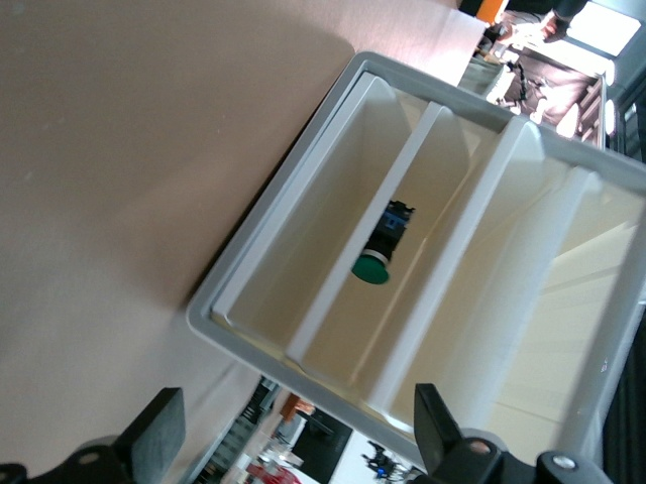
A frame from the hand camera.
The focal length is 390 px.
Q: At what distance from the camera does the spot at pixel <323, 135> appear? Answer in centimetres. Answer in JSON.
A: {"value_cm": 32}
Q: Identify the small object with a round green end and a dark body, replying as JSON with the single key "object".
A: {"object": "push button"}
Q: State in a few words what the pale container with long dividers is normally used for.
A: sorting and storing small parts
Q: Tell which is farther away: the spot at pixel <70, 105> or the spot at pixel <196, 273>. Answer in JSON.
A: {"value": "spot at pixel <196, 273>"}
Q: Looking at this photo, is the spot at pixel <162, 262> or the green-capped push button at <379, 253> farther from where the picture was taken? Answer in JSON.
A: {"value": "green-capped push button at <379, 253>"}
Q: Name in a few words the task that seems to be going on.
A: picking or placing parts in a bin
Q: I want the depth gap: how far behind the spot at pixel <29, 114> is the spot at pixel <553, 155>? Answer in centimetres. Answer in JSON.
A: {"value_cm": 21}
